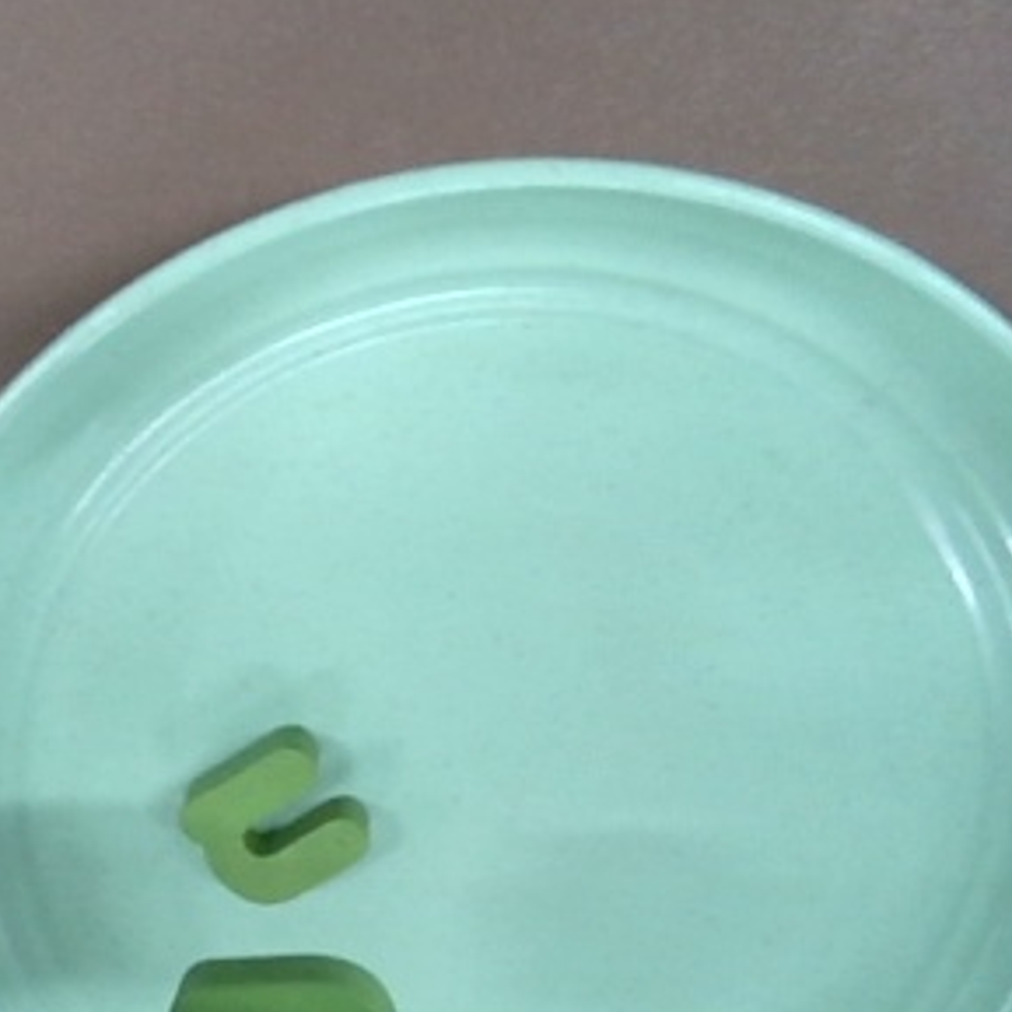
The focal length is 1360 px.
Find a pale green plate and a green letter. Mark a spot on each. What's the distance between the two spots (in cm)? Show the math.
Pale green plate: pixel (922, 495), depth ≈ 19.7 cm
Green letter: pixel (264, 803), depth ≈ 20.9 cm
Difference in the image plane ≈ 10.7 cm
Depth difference = 20.9 - 19.7 = 1.2 cm
Total distance = √(difference in the image plane² + depth difference²) = √(10.7² + 1.2²) = 10.8 cm
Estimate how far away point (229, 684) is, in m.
0.210
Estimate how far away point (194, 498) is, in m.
0.199
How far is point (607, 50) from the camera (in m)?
0.184
